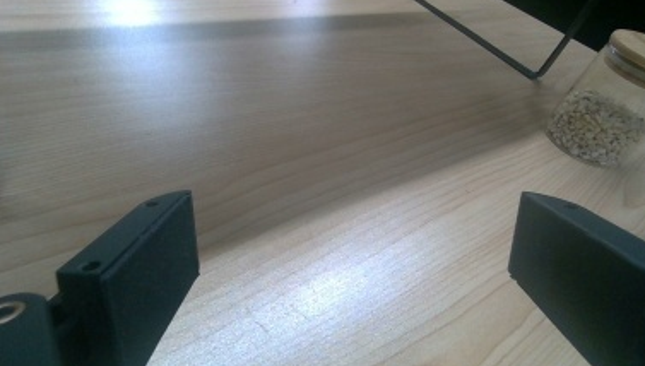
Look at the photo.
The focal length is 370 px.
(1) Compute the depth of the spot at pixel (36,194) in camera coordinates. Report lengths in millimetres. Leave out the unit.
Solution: 164
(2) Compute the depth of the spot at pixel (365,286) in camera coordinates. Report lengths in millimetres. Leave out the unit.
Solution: 168
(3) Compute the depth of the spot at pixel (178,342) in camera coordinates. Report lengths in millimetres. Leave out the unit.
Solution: 135
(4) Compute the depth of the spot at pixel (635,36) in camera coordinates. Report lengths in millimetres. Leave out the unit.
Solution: 266
